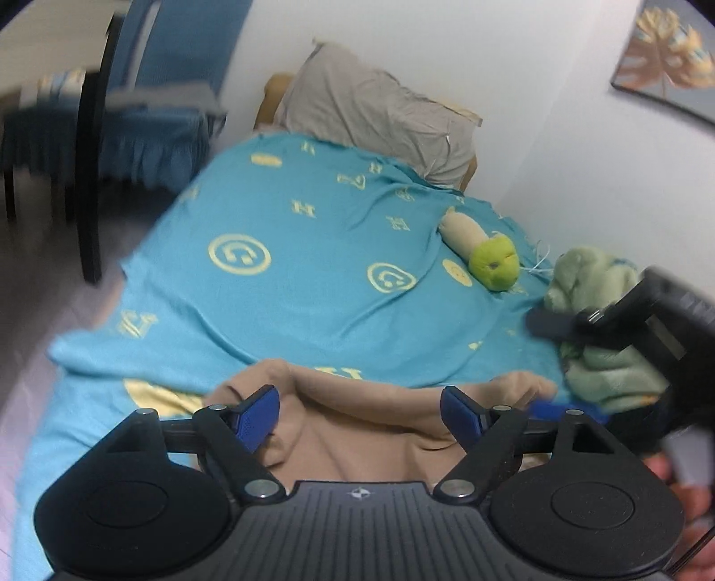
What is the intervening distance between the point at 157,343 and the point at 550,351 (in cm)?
60.7

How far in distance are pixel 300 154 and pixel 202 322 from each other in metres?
0.630

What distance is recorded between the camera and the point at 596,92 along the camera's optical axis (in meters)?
0.893

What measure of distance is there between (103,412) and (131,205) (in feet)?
4.022

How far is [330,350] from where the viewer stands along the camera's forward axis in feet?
1.069

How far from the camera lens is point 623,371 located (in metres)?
0.379

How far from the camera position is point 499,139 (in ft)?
4.135

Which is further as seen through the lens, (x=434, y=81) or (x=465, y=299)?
(x=434, y=81)

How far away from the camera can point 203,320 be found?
27.6 centimetres

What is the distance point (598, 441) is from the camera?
7.1 centimetres

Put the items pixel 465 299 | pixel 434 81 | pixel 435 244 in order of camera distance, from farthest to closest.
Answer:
pixel 434 81 → pixel 435 244 → pixel 465 299

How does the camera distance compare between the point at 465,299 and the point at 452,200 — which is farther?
the point at 452,200

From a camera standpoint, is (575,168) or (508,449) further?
(575,168)

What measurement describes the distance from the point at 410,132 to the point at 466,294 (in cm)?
75.0

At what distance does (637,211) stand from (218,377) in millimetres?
1206

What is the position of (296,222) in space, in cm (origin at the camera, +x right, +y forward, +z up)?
(-10.3, 50.0, 14.0)

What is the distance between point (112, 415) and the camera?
17.5 centimetres

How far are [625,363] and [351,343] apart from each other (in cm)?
41.1

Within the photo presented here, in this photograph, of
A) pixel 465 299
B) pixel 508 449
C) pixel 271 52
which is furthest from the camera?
pixel 271 52

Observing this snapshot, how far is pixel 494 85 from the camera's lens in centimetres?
109.6

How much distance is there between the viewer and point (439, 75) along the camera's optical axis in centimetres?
106.0

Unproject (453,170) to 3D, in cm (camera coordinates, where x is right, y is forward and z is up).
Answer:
(33.7, 112.3, 52.9)

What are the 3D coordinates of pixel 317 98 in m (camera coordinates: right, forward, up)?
(-0.146, 0.907, 0.691)
